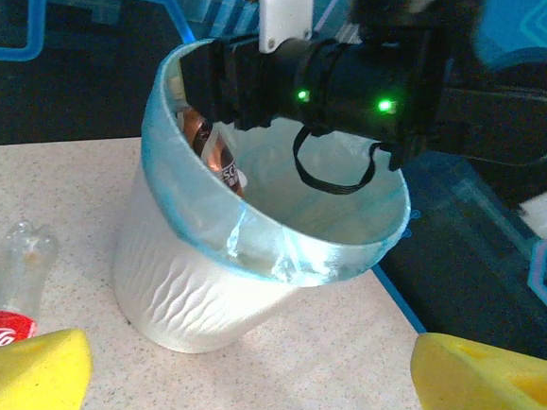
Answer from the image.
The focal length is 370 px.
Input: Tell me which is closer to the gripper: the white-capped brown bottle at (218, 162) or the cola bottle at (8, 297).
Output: white-capped brown bottle
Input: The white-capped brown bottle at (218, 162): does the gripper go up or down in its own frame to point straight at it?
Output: down
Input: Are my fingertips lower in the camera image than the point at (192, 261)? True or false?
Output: true
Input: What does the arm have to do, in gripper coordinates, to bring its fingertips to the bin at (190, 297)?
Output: left 57 mm, down 155 mm and forward 210 mm
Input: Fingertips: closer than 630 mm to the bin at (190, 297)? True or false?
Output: true
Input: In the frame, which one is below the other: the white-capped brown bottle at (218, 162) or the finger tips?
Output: the finger tips
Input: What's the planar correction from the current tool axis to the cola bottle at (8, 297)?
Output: left 245 mm and down 167 mm
